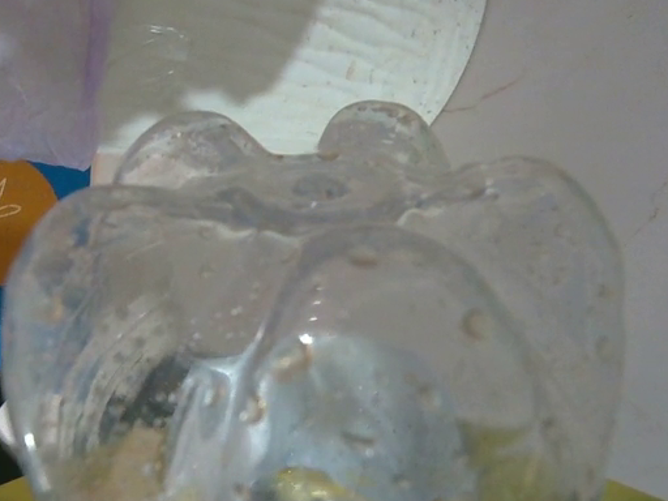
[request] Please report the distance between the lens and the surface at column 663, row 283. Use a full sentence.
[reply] Looking through the camera, the surface at column 663, row 283 is about 23.0 centimetres away.
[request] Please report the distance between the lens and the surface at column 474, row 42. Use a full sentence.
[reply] Looking through the camera, the surface at column 474, row 42 is about 31.8 centimetres away.
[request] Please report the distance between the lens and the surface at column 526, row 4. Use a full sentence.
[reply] Looking through the camera, the surface at column 526, row 4 is about 29.3 centimetres away.
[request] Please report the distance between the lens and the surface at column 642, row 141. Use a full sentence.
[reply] Looking through the camera, the surface at column 642, row 141 is about 24.0 centimetres away.
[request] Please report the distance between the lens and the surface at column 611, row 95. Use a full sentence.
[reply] Looking through the camera, the surface at column 611, row 95 is about 25.3 centimetres away.
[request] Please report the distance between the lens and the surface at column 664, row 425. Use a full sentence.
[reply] Looking through the camera, the surface at column 664, row 425 is about 22.6 centimetres away.
